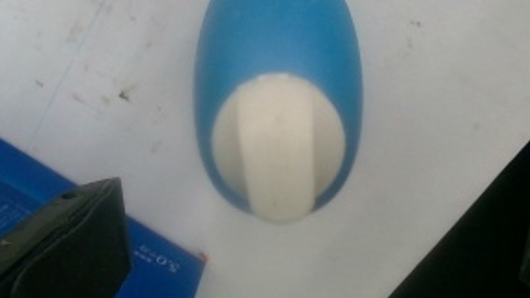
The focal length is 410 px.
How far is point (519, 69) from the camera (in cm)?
28.0
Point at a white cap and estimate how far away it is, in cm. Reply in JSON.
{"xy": [278, 131], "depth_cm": 9.3}
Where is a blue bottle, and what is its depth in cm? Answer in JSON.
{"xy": [278, 99], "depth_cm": 9.6}
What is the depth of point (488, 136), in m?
0.29
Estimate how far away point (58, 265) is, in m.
0.07
